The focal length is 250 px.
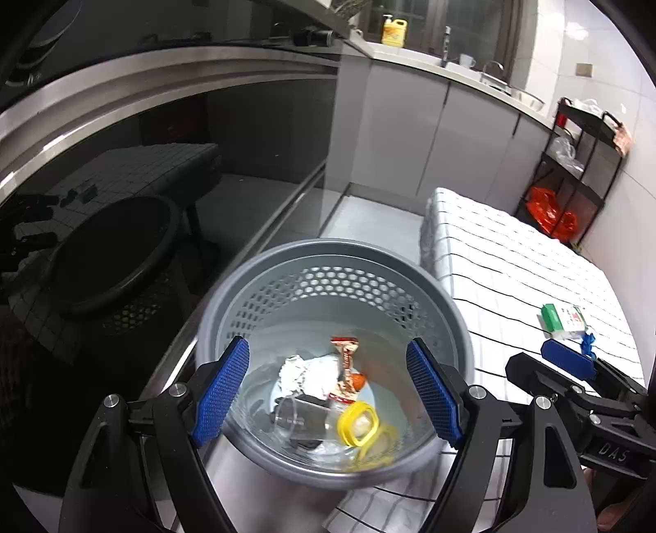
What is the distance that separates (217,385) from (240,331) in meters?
0.203

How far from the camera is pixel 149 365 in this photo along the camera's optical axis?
22.4 centimetres

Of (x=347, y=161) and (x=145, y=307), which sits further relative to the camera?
(x=347, y=161)

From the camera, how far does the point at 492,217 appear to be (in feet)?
1.565

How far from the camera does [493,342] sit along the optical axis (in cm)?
24.9

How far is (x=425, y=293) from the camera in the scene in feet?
0.917

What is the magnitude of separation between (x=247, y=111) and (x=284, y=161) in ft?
0.543

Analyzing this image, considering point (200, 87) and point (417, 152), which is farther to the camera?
point (417, 152)

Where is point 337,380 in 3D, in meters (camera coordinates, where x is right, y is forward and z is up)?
(0.014, 0.409, -0.184)

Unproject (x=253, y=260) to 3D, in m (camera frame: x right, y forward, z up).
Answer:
(-0.082, 0.266, 0.015)

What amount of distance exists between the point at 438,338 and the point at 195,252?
302 millimetres

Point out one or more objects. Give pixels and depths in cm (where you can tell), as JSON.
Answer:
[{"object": "crumpled tissue", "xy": [299, 371], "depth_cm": 42.2}, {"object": "clear cup", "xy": [293, 416]}, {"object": "wrapper", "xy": [347, 369], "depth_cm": 39.7}, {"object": "grey bin", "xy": [435, 287], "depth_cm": 26.5}, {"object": "basket", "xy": [334, 263], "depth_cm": 31.9}, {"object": "table", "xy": [513, 263], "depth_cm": 37.1}]

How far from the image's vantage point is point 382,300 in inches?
13.13

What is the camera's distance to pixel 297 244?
0.294 meters

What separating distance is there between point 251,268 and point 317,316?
0.149 metres

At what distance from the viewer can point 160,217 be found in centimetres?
20.0

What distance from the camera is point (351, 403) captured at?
37.6 cm

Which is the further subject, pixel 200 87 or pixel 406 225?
pixel 406 225
